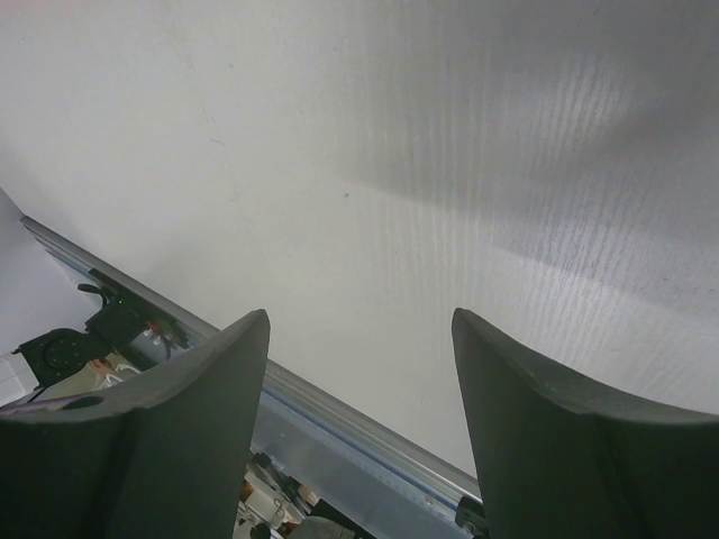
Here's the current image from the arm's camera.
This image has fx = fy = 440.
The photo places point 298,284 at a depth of 29.9 centimeters.
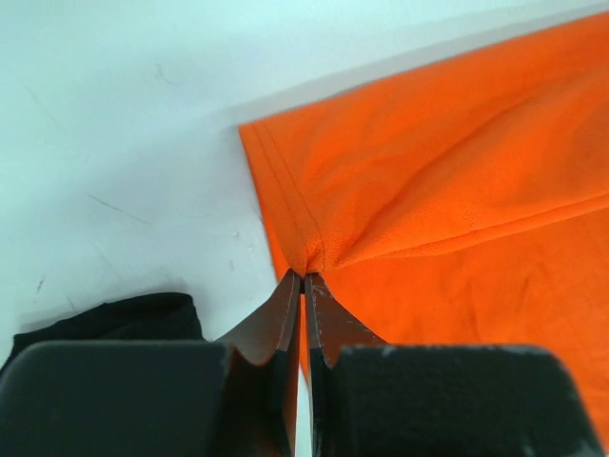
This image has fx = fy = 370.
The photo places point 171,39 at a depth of 23.2 centimeters.
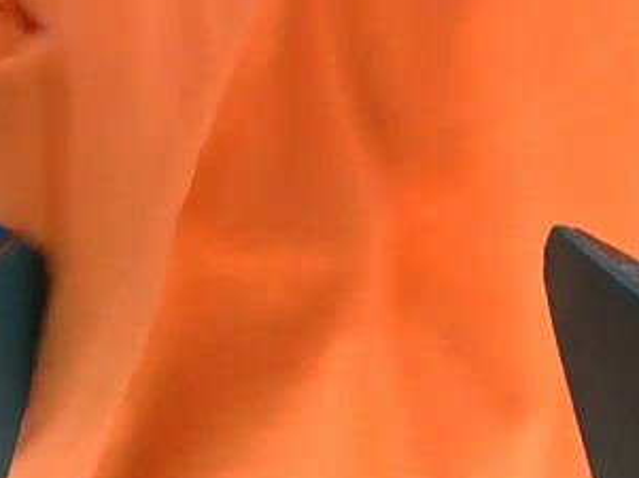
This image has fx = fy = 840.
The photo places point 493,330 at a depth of 22.8 centimeters.
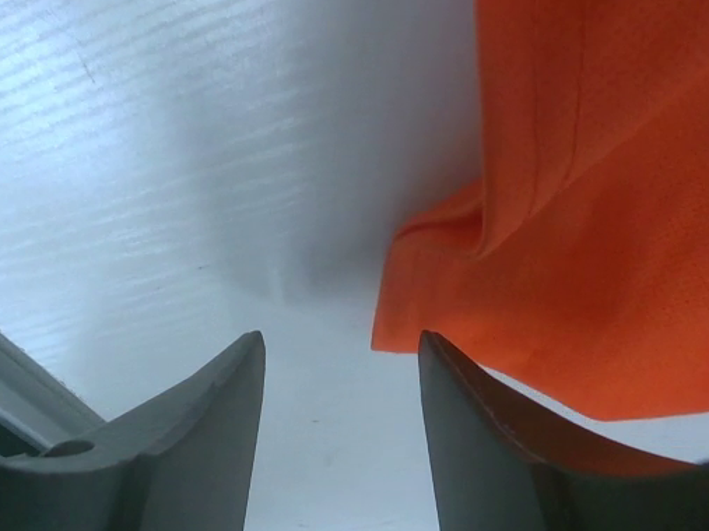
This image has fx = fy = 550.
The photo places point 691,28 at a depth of 10.0 centimeters.
